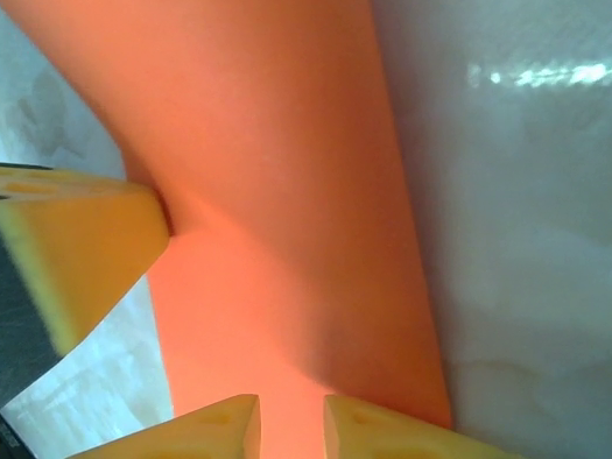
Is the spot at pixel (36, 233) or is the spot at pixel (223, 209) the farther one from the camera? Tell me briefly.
My answer is the spot at pixel (223, 209).
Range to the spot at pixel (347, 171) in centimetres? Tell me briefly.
It's 7.7 cm away.
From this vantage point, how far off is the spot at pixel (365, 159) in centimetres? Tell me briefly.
Somewhere near 7.5 cm.
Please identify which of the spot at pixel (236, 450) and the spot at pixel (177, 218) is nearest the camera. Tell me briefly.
The spot at pixel (236, 450).
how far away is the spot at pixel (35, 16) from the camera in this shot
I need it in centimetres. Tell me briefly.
Its depth is about 13.5 cm.
